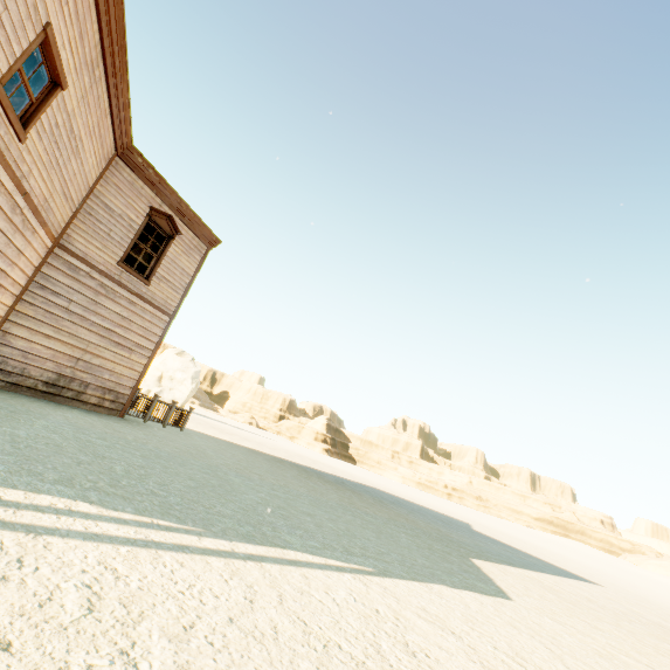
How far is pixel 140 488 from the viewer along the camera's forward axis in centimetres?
492

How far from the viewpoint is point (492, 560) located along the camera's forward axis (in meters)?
9.93

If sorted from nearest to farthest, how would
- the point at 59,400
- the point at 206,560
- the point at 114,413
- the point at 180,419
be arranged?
1. the point at 206,560
2. the point at 59,400
3. the point at 114,413
4. the point at 180,419

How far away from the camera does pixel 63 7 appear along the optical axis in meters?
5.74

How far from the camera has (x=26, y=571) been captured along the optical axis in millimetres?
2272

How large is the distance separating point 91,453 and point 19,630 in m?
4.75

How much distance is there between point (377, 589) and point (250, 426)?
259 ft

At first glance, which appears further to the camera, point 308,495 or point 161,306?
point 161,306

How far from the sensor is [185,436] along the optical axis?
1385 centimetres

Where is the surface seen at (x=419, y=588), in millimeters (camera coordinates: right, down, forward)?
(1098, 3280, 4767)

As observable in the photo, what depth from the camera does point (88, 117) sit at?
806 centimetres

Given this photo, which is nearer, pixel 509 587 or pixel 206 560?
pixel 206 560

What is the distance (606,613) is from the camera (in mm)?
7948

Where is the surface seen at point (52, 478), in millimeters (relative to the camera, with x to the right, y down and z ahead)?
(-2983, 1528, 4080)

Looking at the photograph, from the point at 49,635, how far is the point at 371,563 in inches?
168

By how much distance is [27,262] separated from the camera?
343 inches

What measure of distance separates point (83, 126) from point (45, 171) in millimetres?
1357

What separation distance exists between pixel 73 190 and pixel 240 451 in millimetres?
10873

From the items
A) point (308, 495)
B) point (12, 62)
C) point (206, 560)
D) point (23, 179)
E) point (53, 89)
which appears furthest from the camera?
point (308, 495)

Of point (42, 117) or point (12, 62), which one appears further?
point (42, 117)

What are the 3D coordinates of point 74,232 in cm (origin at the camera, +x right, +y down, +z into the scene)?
(-671, -265, 998)

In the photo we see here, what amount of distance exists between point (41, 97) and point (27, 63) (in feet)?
1.71

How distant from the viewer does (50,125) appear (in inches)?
273
